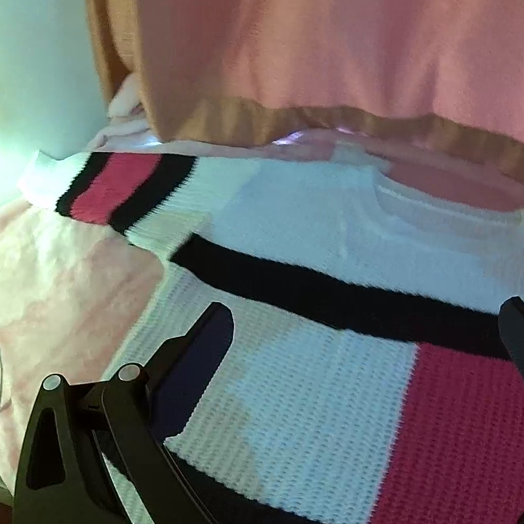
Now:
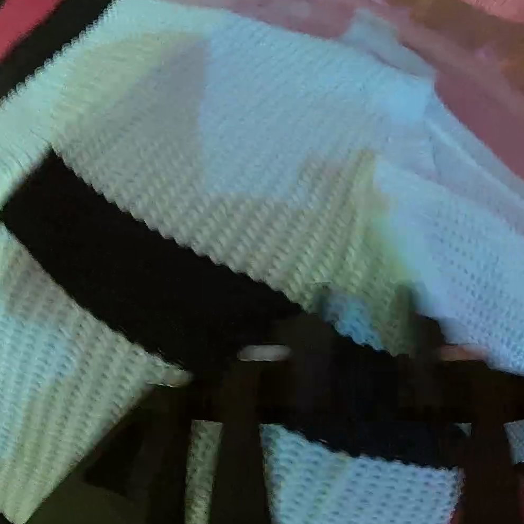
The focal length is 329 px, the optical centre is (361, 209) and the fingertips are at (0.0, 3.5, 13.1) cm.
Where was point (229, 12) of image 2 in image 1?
[265, 159]
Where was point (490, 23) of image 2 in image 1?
[408, 123]
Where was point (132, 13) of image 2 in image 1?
[211, 165]
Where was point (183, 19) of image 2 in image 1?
[241, 166]
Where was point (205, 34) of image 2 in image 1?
[256, 175]
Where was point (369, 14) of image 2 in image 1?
[343, 142]
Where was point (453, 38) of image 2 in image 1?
[396, 140]
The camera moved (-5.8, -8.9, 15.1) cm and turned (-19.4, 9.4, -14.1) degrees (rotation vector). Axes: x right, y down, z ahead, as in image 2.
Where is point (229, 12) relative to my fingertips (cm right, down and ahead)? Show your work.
In image 1: (265, 159)
Lens distortion: too large to triangulate
Depth by eye ≈ 17.8 cm
Right of the camera ≈ -8.8 cm
Down from the camera ≈ -13.1 cm
Offset = (right, down, depth) - fingertips = (-8.8, -13.1, 17.8) - (0.0, 3.5, 13.1) = (-8.8, -16.6, 4.7) cm
Between the fingers? no
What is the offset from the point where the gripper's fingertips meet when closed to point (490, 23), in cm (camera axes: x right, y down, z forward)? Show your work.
In image 1: (408, 123)
Lens distortion: too large to triangulate
Depth by eye ≈ 20.4 cm
Right of the camera ≈ 9.7 cm
Down from the camera ≈ -14.0 cm
Offset = (right, down, depth) - fingertips = (9.7, -14.0, 20.4) - (0.0, 3.5, 13.1) = (9.7, -17.5, 7.3) cm
Between the fingers? no
